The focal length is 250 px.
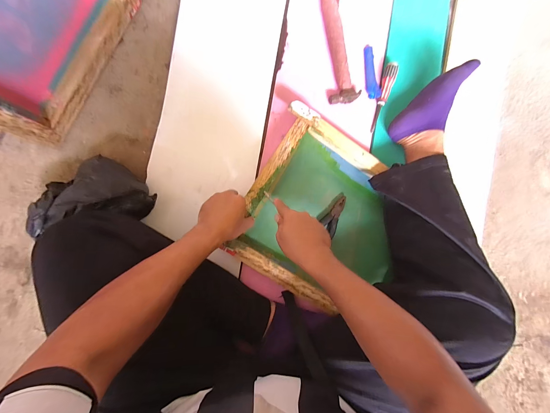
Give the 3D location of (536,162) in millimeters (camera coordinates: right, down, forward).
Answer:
(759, -127, 715)

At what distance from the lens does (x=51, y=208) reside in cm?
43.7

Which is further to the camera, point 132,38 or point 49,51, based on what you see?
point 132,38

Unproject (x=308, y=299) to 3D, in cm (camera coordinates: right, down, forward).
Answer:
(7.5, 20.7, 55.1)

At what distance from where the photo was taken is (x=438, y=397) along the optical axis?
11.08 inches

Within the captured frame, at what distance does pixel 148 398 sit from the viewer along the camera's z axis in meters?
0.389

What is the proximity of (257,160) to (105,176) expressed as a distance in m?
0.307

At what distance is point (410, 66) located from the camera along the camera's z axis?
25.04 inches

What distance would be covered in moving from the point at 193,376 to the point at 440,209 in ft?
1.942

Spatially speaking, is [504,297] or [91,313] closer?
[91,313]

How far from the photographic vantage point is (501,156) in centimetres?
69.8

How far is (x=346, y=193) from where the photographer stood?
61.5 centimetres

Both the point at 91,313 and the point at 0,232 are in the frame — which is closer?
the point at 91,313

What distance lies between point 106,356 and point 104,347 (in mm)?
12

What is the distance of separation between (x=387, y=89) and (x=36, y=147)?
31.40 inches

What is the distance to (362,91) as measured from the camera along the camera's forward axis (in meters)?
0.618

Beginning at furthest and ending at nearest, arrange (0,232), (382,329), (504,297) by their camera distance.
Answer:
(0,232) > (504,297) > (382,329)

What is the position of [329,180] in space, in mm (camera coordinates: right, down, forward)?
(134, -64, 607)

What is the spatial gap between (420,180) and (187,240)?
0.510m

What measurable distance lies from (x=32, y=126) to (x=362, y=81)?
69.8 cm

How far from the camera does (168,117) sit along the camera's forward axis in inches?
21.17

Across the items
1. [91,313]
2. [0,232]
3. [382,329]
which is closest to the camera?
[91,313]

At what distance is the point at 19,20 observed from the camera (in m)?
0.385
